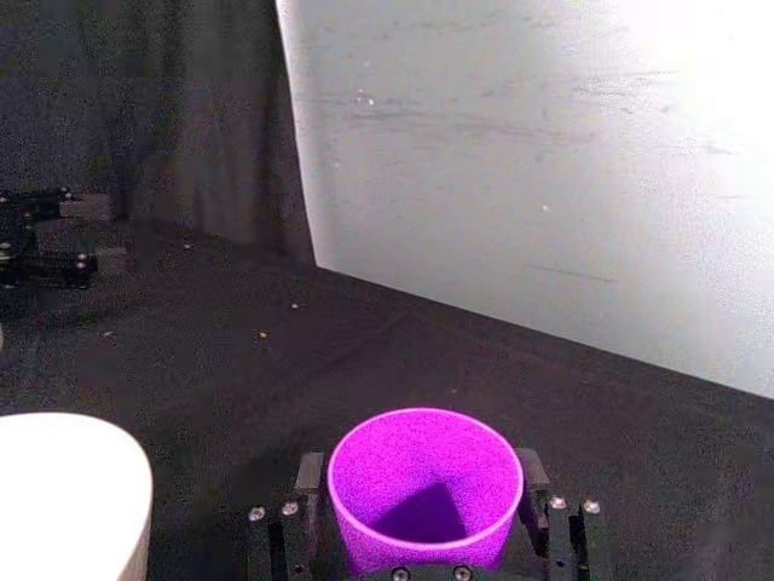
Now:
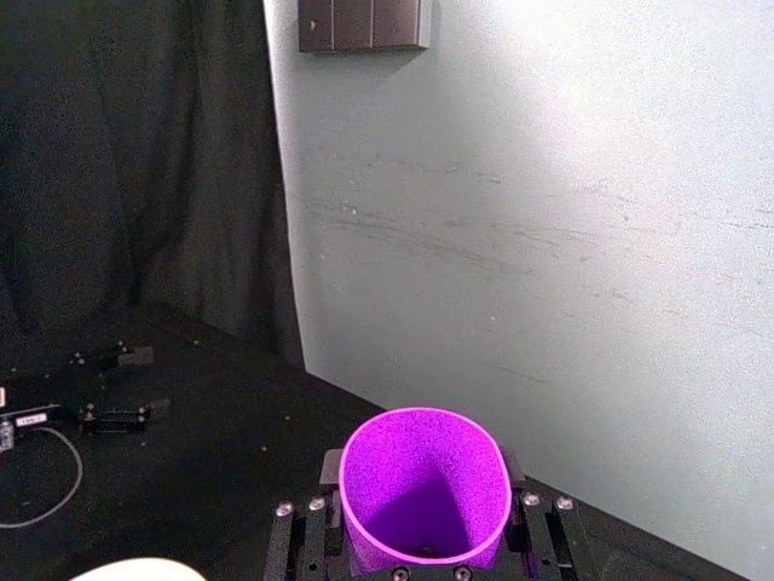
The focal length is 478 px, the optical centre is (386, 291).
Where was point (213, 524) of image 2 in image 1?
[183, 416]
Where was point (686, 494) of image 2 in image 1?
out of view
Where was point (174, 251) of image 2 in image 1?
[165, 159]
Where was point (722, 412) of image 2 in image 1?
out of view
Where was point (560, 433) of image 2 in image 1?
[633, 346]
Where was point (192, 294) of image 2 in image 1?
[189, 212]
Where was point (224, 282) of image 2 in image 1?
[225, 198]
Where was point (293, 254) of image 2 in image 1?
[303, 168]
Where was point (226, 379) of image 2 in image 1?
[219, 274]
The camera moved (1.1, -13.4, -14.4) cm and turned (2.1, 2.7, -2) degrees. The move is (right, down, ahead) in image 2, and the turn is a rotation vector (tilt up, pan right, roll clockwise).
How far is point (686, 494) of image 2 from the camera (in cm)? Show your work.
Same point in image 1: out of view, so can't triangulate
Estimated depth ≈ 72.3 cm
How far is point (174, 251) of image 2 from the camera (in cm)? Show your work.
Same point in image 1: (165, 159)
Lens distortion: small
Corrected for the turn = (165, 159) rotated by (-2.1, -2.7, 2) degrees = (144, 167)
Disparity in y = 167 - 251 = -84 px
Pixels from centre = 167 - 291 = -124 px
Depth = (focal length × move down - pixels from centre × move ahead) / disparity = (478 × (-13.4) - (-124) × (-14.4)) / (-84) = (-6405.2 - 1785.6) / (-84) = -8190.8 / (-84) = 97.5 cm
